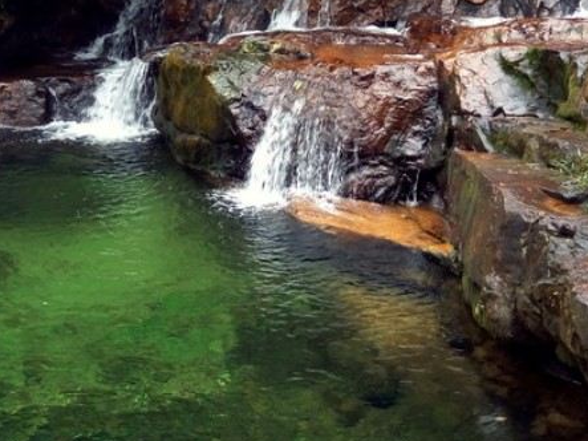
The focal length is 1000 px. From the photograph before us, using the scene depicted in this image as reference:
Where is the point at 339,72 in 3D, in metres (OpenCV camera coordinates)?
(0.44, -1.46, 9.83)

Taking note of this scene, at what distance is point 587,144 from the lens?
23.5ft

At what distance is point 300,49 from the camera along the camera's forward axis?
10.7 meters

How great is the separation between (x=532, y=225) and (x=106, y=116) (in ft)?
25.3

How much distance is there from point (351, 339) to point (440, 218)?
2.69 m

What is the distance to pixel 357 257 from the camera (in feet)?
26.3

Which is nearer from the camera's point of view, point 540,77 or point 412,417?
point 412,417

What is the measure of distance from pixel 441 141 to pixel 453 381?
373 cm

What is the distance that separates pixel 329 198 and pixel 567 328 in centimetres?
421

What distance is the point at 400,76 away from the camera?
31.5 feet

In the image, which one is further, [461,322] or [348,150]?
[348,150]

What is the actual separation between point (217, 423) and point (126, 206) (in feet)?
13.7

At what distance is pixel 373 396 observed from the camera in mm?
5826

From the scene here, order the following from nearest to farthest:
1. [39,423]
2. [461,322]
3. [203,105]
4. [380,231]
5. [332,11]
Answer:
[39,423] → [461,322] → [380,231] → [203,105] → [332,11]

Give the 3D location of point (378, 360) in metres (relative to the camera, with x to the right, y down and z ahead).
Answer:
(0.52, 0.85, 6.26)

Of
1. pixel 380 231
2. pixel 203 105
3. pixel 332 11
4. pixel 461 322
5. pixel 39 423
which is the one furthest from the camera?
pixel 332 11

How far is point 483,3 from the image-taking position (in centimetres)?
1229

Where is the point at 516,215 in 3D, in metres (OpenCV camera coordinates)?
(1.37, -0.03, 6.27)

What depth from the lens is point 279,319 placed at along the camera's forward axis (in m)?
6.85

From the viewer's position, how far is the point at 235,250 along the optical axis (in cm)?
818

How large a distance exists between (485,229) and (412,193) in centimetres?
286

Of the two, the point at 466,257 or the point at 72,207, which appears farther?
the point at 72,207

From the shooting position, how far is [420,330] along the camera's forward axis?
22.0 ft
